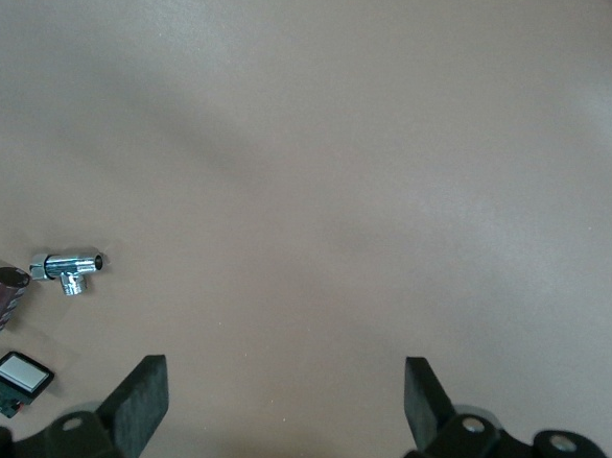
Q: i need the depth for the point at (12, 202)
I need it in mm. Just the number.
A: 374
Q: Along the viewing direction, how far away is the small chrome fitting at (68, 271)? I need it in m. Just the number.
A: 0.370
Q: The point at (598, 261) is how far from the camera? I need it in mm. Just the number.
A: 381
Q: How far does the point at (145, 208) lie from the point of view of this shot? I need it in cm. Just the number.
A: 37.4
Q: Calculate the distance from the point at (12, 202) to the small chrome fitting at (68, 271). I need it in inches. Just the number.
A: 3.3
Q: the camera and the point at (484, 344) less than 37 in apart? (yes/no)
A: yes
